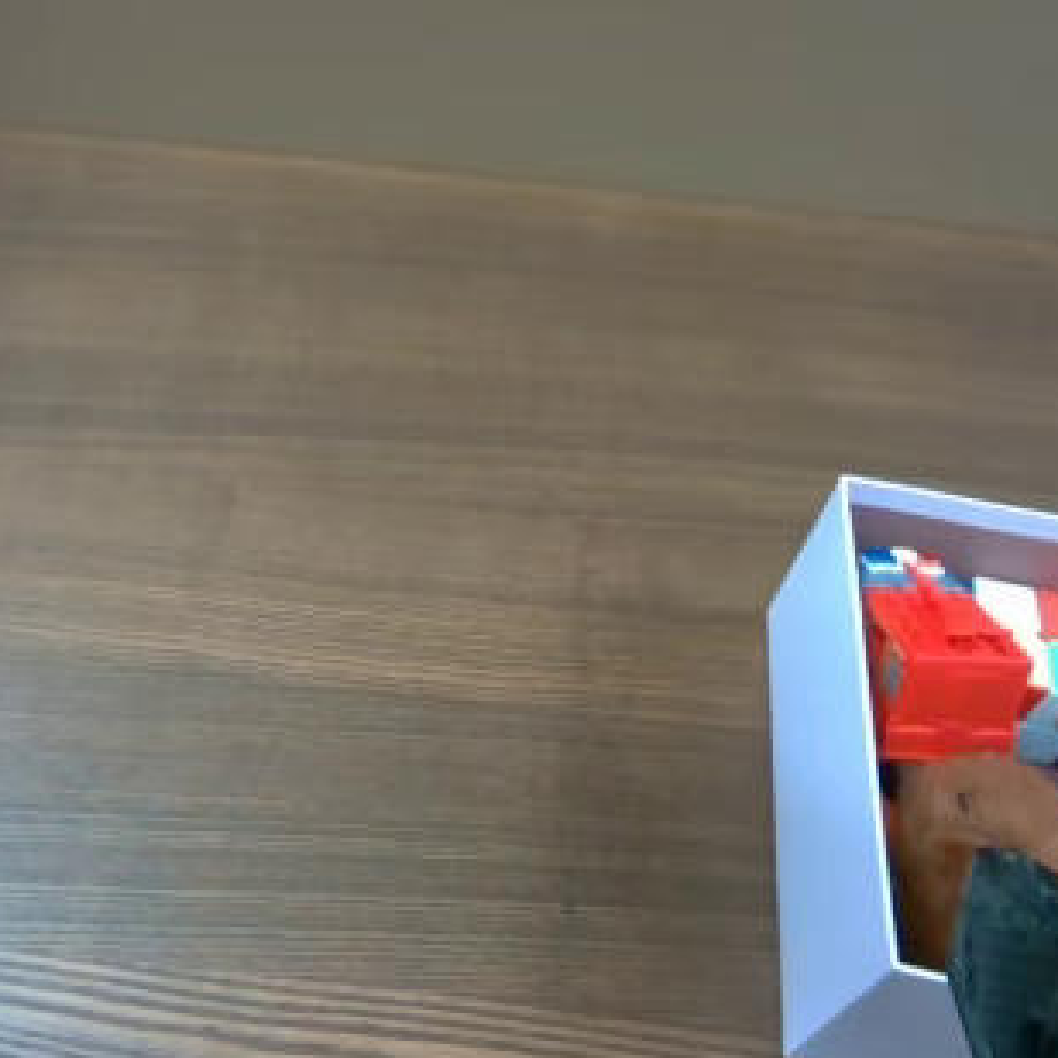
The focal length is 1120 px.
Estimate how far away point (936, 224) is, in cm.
70.5
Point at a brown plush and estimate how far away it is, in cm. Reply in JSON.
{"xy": [977, 802], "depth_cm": 36.4}
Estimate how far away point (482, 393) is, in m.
0.573
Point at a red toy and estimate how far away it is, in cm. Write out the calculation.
Position in the image: (946, 657)
Edges: (942, 576), (955, 754)
Apparent span = √((955 - 942)² + (754 - 576)²) = 178 px
Physical span ≈ 6.5 cm
Depth = focal length × physical span / apparent span = 1120 × 6.5 / 178 = 40.9 cm
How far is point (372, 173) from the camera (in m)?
0.697
